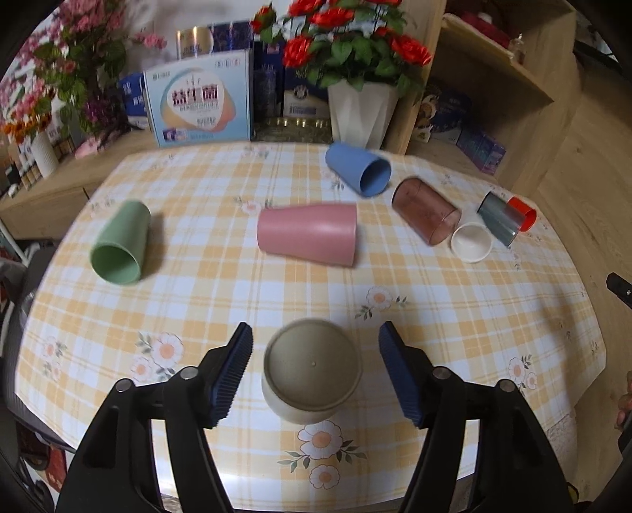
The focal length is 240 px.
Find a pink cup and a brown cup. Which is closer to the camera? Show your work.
Pink cup: pixel (319, 232), depth ≈ 24.4 cm
Brown cup: pixel (433, 218), depth ≈ 29.5 cm
Compare the depths: 24.4 < 29.5
Answer: pink cup
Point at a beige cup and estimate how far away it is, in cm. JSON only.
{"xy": [312, 366], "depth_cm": 11.8}
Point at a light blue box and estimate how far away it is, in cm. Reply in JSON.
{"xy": [198, 100], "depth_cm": 43.5}
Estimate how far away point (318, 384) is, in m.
0.112
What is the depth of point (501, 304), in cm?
27.7
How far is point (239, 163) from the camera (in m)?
0.416
